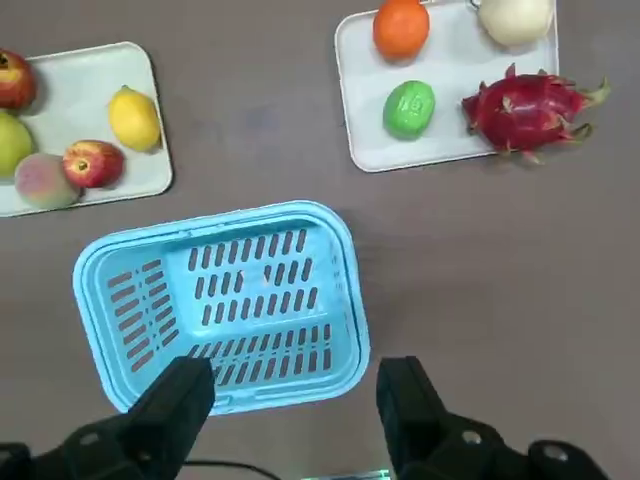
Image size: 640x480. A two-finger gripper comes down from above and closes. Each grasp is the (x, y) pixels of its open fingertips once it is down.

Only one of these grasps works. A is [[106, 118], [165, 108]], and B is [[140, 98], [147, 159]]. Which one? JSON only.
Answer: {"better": "A", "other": "finger_hits_object"}

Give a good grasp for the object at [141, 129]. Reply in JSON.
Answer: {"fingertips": [[120, 146], [154, 96]]}

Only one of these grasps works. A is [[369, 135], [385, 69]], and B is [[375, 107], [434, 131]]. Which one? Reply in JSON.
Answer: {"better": "B", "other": "misses"}

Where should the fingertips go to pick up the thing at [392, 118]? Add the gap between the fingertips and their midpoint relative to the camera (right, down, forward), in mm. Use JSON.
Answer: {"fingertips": [[388, 84], [428, 134]], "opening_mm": 87, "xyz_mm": [117, -183, 526]}

